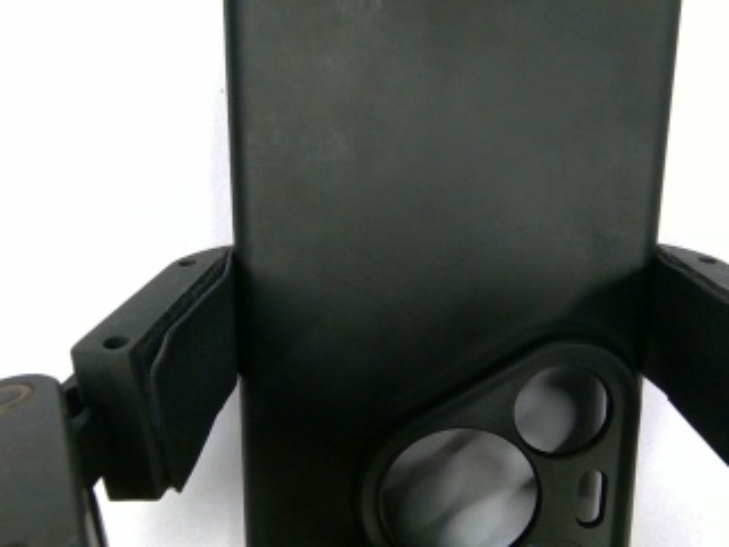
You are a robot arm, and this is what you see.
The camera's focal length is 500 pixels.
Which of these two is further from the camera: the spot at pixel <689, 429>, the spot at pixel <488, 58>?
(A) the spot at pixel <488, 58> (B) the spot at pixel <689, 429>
(B)
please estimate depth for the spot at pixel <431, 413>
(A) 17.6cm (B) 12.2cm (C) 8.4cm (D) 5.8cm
(C)
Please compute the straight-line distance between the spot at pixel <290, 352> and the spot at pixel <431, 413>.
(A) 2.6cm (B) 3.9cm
(A)
